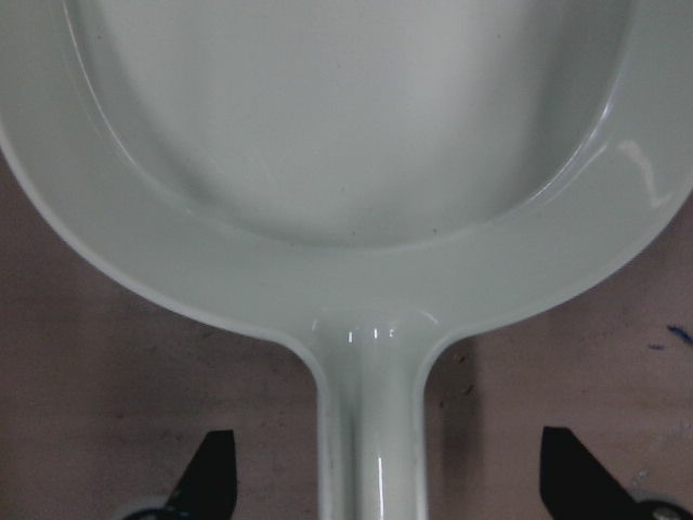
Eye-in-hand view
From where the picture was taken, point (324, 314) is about 5.9 in away.
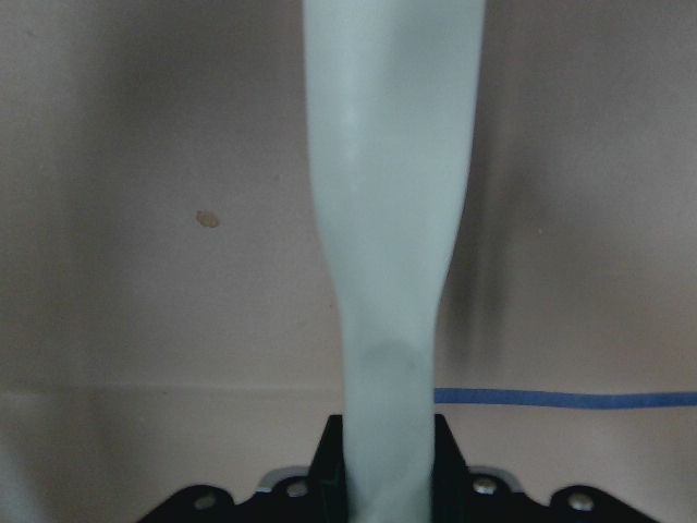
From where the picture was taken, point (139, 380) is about 10.3 in away.
